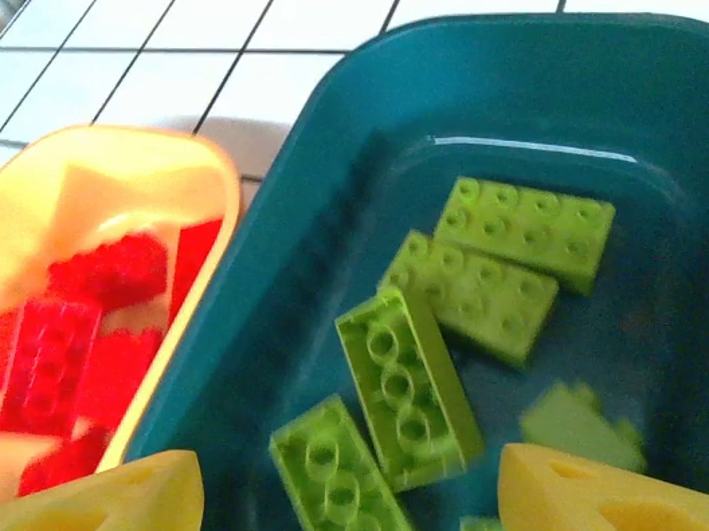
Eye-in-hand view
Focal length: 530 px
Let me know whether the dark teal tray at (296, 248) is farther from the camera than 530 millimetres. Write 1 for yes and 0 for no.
0
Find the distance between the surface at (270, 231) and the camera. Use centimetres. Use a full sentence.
From where the picture was taken, the surface at (270, 231) is about 20.8 centimetres away.
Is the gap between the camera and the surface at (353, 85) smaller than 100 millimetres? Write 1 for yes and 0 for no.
0
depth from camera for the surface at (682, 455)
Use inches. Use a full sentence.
From the viewpoint of this photo, the surface at (682, 455) is 6.3 inches away.
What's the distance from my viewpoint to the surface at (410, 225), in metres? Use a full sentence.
The z-distance from the camera to the surface at (410, 225) is 0.251 metres.
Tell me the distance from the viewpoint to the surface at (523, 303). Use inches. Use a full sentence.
The surface at (523, 303) lies at roughly 7.9 inches from the camera.
